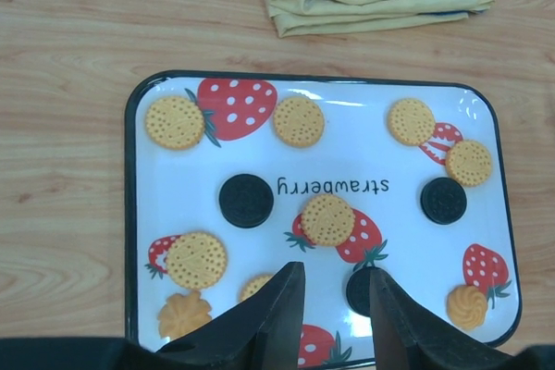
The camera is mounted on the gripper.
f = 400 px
Slicing the image top to bottom at a point between the golden swirl cookie @ (468, 303) and the black cookie @ (245, 192), would the golden swirl cookie @ (468, 303) be in the left or right half? right
If the golden swirl cookie @ (468, 303) were knocked directly away from the black cookie @ (245, 192), would it slide toward the right or left edge of the picture? right
Sweeping upward from the bottom border of the picture, would the golden swirl cookie @ (468, 303) be reached before the black cookie @ (245, 192)? yes
